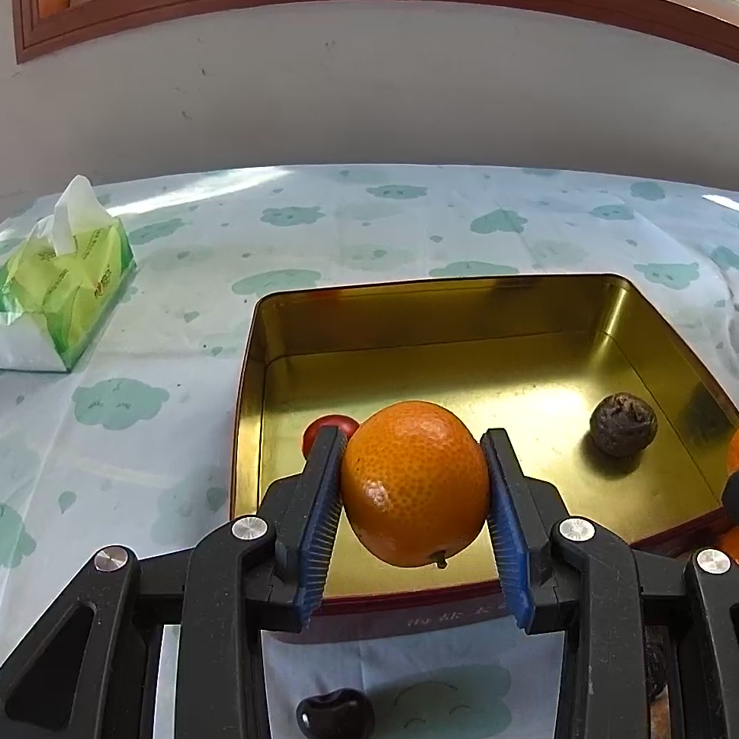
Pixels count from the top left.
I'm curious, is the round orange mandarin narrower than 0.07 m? Yes.
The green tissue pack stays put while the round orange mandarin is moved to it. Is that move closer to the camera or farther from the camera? Farther.
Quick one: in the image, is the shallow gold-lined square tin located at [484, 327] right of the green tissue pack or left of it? Right.
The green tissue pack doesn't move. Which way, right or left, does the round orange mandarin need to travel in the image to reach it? Left.
